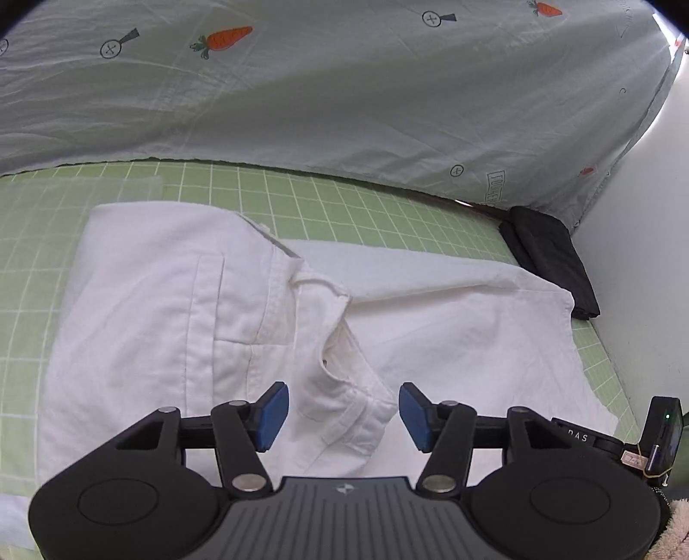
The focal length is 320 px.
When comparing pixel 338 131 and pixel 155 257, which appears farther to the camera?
pixel 338 131

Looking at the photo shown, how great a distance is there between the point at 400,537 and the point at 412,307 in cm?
28.9

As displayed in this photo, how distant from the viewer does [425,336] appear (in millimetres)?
313

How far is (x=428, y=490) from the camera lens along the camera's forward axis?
60 millimetres

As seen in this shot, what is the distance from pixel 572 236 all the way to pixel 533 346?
1.894ft

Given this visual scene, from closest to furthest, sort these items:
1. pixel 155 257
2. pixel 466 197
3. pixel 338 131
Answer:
pixel 155 257
pixel 338 131
pixel 466 197

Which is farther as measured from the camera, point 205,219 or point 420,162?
point 420,162

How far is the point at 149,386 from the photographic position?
0.16m

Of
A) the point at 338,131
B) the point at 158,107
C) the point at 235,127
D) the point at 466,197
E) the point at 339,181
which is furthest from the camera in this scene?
the point at 466,197

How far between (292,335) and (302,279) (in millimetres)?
38

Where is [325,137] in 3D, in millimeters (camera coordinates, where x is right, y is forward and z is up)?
(-28, 442, 274)

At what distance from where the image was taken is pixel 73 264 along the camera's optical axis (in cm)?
17.2

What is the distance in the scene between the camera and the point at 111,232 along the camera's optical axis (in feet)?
0.59

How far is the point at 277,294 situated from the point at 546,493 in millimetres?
186

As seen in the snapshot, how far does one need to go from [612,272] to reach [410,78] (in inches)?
27.83

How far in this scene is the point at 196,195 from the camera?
345 millimetres

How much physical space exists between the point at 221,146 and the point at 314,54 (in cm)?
18.8

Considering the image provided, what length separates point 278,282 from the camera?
0.21 metres

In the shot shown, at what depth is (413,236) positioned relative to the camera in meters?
0.48

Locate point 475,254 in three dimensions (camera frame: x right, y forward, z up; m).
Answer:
(0.241, 0.545, 0.110)

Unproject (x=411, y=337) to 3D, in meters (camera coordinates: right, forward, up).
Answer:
(0.065, 0.305, -0.022)

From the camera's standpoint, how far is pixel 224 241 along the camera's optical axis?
203 millimetres
